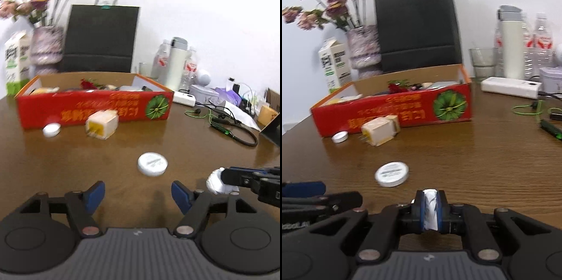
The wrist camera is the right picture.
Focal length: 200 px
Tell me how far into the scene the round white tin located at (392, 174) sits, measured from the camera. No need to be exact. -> 0.25 m
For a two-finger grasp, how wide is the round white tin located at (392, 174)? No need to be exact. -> 0.04 m
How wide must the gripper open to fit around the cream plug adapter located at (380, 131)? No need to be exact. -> 0.06 m
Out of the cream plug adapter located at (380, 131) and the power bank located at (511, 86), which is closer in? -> the cream plug adapter
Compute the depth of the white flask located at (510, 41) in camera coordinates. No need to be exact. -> 0.45 m
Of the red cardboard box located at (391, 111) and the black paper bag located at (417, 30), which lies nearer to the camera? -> the red cardboard box
